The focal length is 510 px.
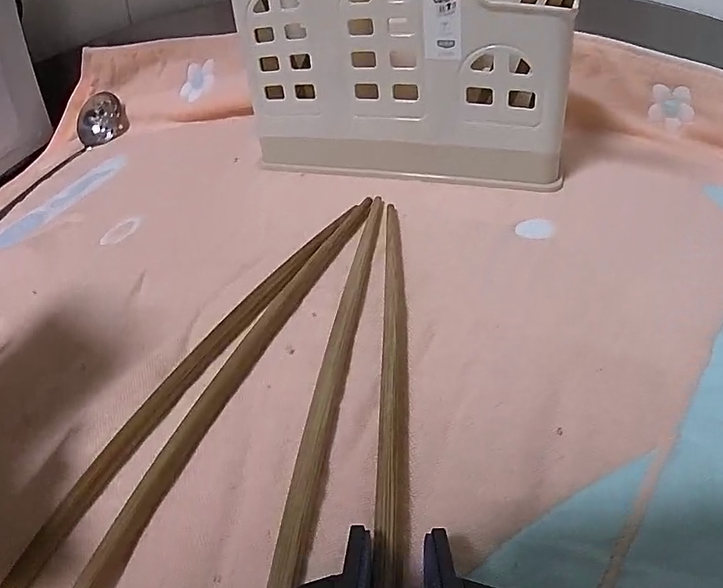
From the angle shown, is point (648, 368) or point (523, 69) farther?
point (523, 69)

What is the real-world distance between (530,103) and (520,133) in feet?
0.059

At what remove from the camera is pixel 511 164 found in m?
0.275

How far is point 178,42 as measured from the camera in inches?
17.95

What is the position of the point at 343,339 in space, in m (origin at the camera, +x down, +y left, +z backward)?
(0.016, 0.007, -0.185)

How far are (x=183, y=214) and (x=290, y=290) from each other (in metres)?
0.122

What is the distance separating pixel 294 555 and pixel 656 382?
0.437 feet

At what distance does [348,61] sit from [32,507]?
0.846 ft

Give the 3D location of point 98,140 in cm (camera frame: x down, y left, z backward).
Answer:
(-17.9, 27.7, -48.5)

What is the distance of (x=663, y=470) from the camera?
12.8 centimetres

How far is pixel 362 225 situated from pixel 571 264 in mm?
101

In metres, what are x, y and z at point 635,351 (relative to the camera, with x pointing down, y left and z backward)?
(0.017, -0.101, -0.170)

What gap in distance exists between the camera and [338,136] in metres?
0.299

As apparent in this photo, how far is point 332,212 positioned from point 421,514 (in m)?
0.178

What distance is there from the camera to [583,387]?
0.159m

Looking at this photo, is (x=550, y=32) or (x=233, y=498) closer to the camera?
(x=233, y=498)

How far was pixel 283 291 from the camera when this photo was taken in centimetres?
21.3

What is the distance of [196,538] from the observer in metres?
0.127

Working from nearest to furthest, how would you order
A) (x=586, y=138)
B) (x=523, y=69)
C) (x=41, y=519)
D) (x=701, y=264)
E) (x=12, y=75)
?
(x=41, y=519), (x=701, y=264), (x=523, y=69), (x=586, y=138), (x=12, y=75)

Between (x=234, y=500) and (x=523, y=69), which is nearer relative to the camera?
(x=234, y=500)

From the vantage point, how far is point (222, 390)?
6.70 inches

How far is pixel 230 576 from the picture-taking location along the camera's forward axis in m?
0.117

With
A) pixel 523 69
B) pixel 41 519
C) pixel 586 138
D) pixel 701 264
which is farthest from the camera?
pixel 586 138
